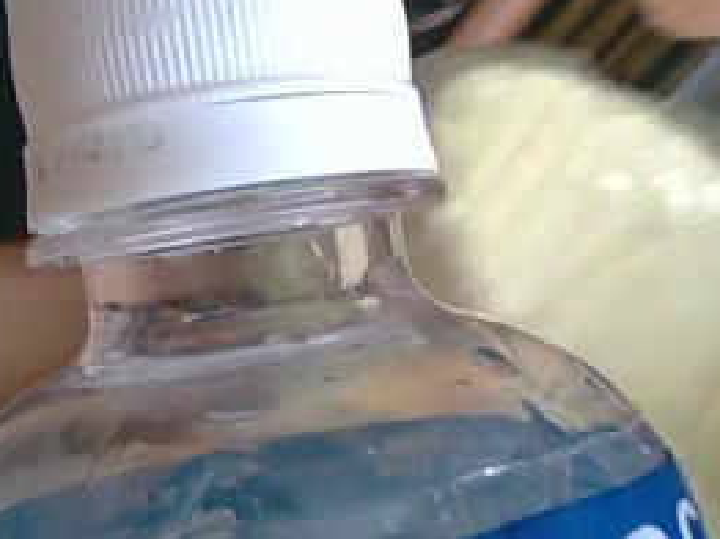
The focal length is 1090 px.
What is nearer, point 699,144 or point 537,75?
point 537,75

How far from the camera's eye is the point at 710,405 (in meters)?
0.467

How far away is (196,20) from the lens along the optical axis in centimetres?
7.0

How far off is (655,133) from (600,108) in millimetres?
29

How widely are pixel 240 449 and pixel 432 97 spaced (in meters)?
0.262

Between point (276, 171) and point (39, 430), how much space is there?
23mm

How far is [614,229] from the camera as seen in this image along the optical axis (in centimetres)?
44.9

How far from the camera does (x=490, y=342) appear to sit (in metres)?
0.077

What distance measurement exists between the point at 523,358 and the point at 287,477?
2.2cm

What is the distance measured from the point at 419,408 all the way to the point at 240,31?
2.6 cm

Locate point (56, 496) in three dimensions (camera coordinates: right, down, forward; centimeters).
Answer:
(-1.9, 1.4, 6.5)

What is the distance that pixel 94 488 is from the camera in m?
0.064

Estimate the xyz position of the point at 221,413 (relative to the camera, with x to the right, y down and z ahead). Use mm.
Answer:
(-9, 9, 67)

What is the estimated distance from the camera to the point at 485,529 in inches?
2.36

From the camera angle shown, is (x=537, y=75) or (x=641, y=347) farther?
(x=641, y=347)

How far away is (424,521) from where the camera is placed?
60 mm

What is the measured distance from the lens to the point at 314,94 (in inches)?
2.80

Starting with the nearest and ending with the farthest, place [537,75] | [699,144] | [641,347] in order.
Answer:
[537,75] < [699,144] < [641,347]

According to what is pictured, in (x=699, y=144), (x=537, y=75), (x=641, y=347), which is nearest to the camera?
(x=537, y=75)

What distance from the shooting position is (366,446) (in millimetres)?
64

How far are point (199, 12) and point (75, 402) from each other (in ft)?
0.089

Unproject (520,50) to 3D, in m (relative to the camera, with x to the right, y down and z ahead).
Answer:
(0.055, -0.075, 0.382)
